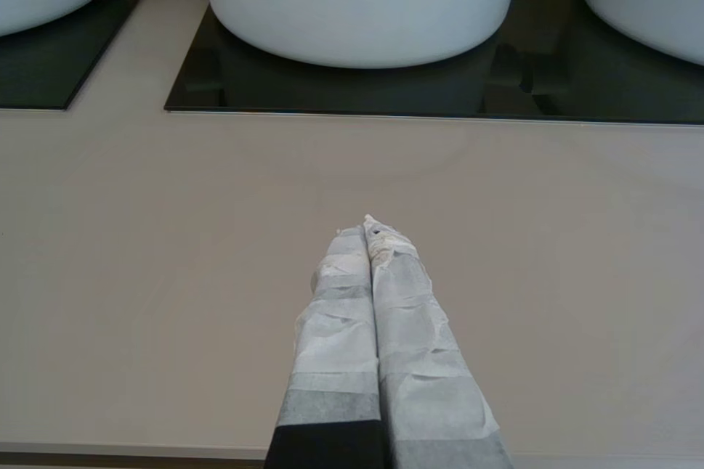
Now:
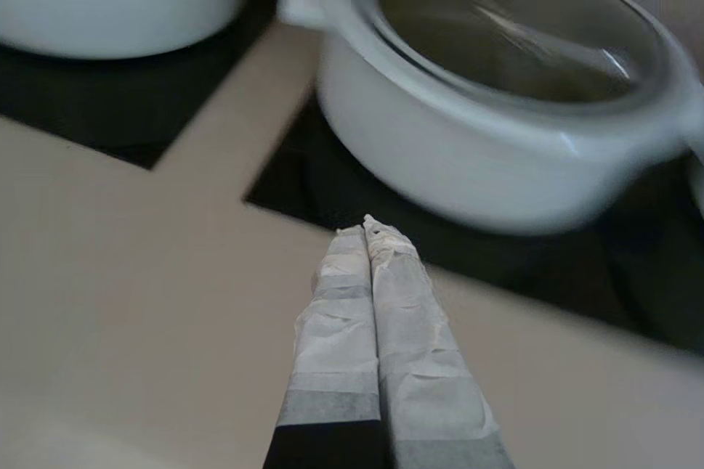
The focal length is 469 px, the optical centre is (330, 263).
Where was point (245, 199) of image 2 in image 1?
[168, 106]
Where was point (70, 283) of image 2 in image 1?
[4, 217]
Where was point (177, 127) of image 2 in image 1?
[81, 74]
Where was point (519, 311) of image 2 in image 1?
[460, 127]
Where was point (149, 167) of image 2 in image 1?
[64, 107]
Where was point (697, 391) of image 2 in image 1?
[645, 145]
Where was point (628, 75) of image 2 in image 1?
out of view
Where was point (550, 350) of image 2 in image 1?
[500, 149]
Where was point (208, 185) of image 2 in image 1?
[126, 109]
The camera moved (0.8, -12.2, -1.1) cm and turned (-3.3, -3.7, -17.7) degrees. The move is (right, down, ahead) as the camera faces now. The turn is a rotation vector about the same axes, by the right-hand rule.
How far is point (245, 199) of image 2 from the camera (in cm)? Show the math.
Same point in image 1: (168, 106)
Lens distortion: small
With the camera's turn undone = (168, 106) rotated by (3.3, 3.7, 17.7) degrees = (257, 41)
Parallax in y = 41 − 199 = -158 px
Pixels from centre = 41 − 263 = -222 px
Depth = (focal length × move down − pixels from centre × move ahead) / parallax = (469 × (-12.2) − (-222) × (-1.1)) / (-158) = (-5721.8 − 244.2) / (-158) = -5966 / (-158) = 37.8 cm
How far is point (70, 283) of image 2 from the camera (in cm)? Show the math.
Same point in image 1: (4, 217)
Lens distortion: small
With the camera's turn undone = (4, 217) rotated by (3.3, 3.7, 17.7) degrees = (75, 102)
Parallax in y = 102 − 283 = -181 px
Pixels from centre = 102 − 263 = -161 px
Depth = (focal length × move down − pixels from centre × move ahead) / parallax = (469 × (-12.2) − (-161) × (-1.1)) / (-181) = (-5721.8 − 177.1) / (-181) = -5898.9 / (-181) = 32.6 cm
